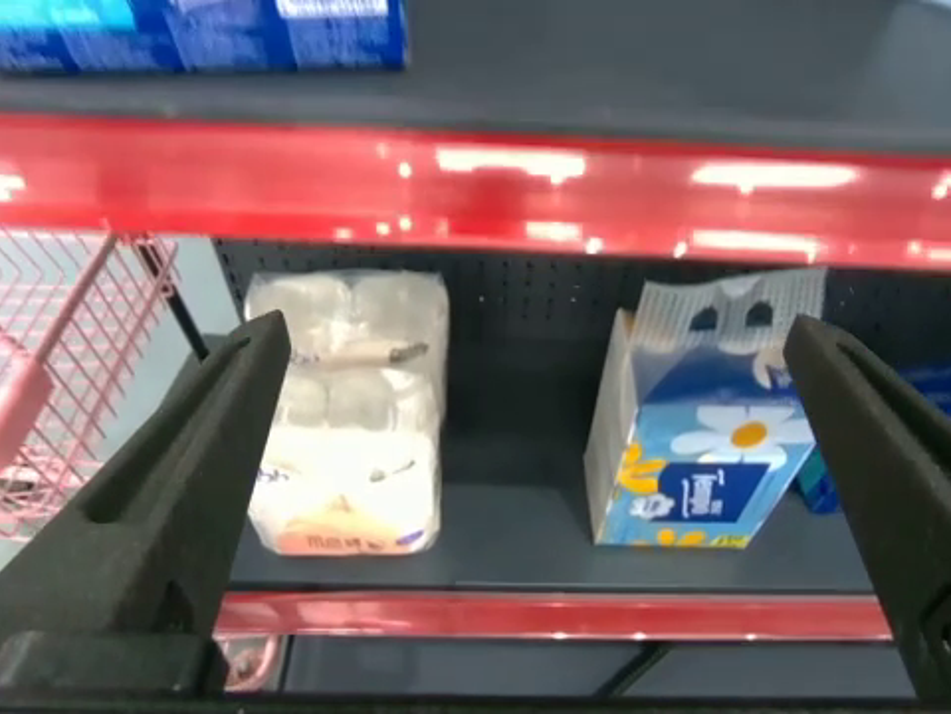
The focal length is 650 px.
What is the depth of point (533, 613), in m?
0.54
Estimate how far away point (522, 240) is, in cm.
23.0
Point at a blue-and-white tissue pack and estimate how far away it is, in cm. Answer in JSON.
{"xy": [706, 429], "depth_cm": 43.7}
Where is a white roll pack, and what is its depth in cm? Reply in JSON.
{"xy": [349, 405], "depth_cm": 46.9}
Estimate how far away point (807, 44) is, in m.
0.28
